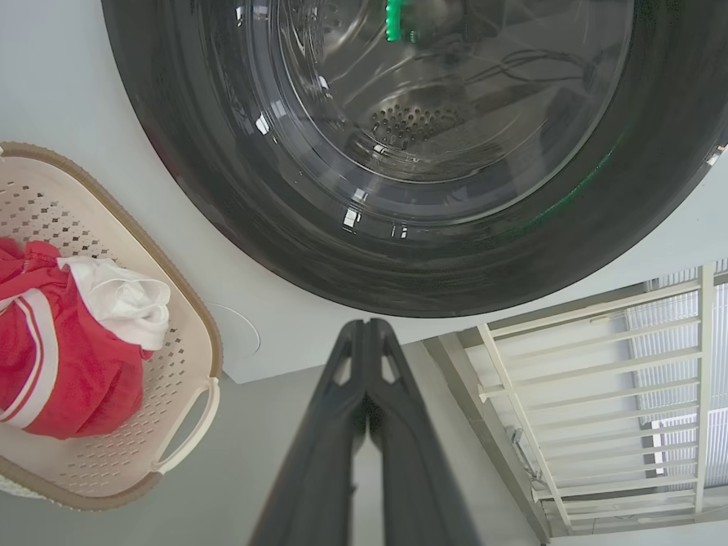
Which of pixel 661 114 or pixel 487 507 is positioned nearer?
pixel 661 114

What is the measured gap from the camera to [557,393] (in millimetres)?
1884

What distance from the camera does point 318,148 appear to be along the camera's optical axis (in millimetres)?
401

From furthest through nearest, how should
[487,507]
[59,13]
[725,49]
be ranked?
[487,507] > [59,13] > [725,49]

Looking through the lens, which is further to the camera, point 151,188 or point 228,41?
point 151,188

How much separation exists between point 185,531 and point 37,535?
18.2 cm

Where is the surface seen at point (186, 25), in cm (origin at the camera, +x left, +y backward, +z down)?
(13.2, -30.4, -18.6)

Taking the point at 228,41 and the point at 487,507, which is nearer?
the point at 228,41

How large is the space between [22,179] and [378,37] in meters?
0.350

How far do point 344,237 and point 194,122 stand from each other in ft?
0.543

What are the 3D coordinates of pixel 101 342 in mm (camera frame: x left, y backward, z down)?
(219, -334, 59)

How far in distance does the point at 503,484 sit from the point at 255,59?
7.933 feet

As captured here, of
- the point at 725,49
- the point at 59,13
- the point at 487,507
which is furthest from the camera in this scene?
the point at 487,507

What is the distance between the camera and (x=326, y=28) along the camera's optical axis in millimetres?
359

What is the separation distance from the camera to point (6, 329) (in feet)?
1.125

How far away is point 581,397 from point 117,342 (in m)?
2.060

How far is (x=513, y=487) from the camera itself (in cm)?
215.5

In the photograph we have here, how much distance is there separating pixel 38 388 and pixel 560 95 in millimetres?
506

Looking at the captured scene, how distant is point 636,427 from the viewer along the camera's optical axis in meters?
1.866

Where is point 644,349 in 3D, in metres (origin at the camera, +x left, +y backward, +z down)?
(-1.216, -1.622, 0.333)

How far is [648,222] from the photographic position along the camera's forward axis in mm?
320

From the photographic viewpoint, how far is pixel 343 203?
413 mm

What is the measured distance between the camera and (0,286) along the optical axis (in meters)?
0.340
